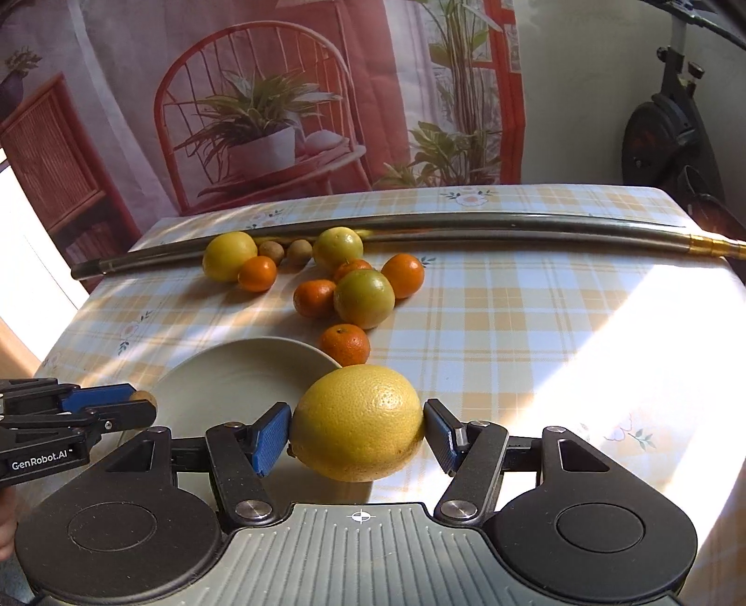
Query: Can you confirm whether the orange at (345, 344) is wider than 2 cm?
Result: Yes.
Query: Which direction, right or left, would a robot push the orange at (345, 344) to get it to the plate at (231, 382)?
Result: Left.
